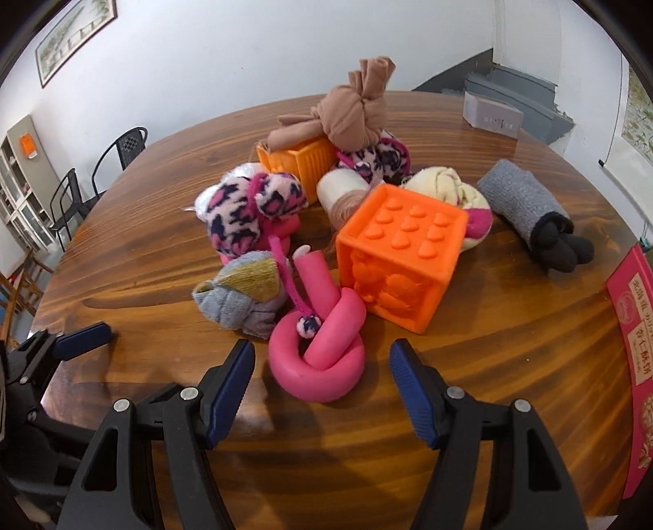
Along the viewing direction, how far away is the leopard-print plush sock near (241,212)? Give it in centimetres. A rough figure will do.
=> 14
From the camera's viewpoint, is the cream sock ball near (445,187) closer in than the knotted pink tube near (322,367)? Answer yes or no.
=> no
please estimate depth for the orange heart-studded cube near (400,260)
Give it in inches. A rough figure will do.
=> 4
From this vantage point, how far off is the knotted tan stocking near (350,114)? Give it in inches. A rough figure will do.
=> 6
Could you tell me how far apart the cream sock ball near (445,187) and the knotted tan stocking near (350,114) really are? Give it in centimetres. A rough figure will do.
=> 9
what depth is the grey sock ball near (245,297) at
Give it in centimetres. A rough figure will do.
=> 12
